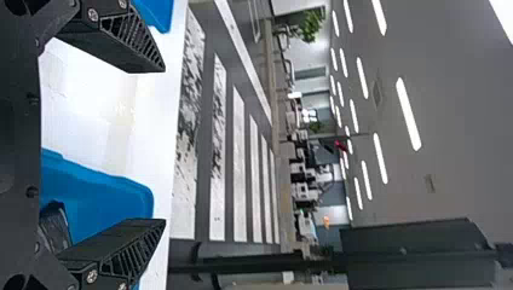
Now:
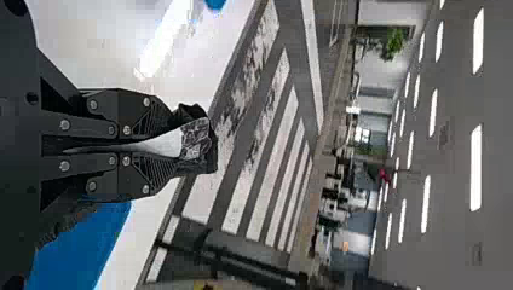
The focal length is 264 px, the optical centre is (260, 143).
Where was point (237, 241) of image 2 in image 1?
[228, 246]
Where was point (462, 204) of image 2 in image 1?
[407, 147]
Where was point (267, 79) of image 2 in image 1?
[209, 86]
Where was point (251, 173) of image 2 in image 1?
[220, 179]
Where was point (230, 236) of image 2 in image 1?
[220, 243]
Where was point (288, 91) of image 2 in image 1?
[231, 93]
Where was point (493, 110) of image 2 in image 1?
[406, 62]
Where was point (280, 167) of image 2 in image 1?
[245, 166]
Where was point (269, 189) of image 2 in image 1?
[241, 189]
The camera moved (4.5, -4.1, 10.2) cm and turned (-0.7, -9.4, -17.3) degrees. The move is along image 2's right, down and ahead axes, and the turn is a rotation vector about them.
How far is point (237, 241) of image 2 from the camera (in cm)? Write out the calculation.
Match in image 1: (228, 246)
Lens distortion: small
With the camera's turn undone = (228, 246) rotated by (0.7, 9.4, 17.3) degrees = (243, 233)
Parallax in y = 233 - 241 = -8 px, too small to triangulate
Estimated depth ≈ 289.7 cm
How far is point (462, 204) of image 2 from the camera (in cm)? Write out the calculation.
Match in image 1: (407, 147)
Lens distortion: small
With the camera's turn undone = (407, 147) rotated by (0.7, 9.4, 17.3) degrees = (461, 200)
Parallax in y = 200 - 204 = -4 px, too small to triangulate
Estimated depth ≈ 372.0 cm
